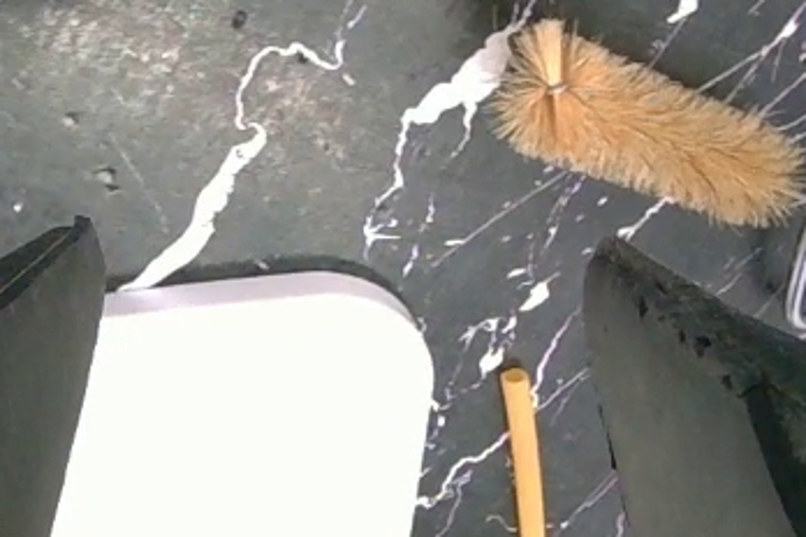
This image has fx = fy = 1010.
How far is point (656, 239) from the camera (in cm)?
25.8
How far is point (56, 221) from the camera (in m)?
0.209
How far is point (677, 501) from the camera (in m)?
0.107
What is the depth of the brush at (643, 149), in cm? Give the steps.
Real size ≈ 2.4 cm
Edge pixels: (626, 186), (674, 83)
Size in pixels = √((674 - 626)² + (186 - 83)²) = 114 px
Depth = focal length × real size / size in pixels = 1010 × 2.4 / 114 = 21.3 cm
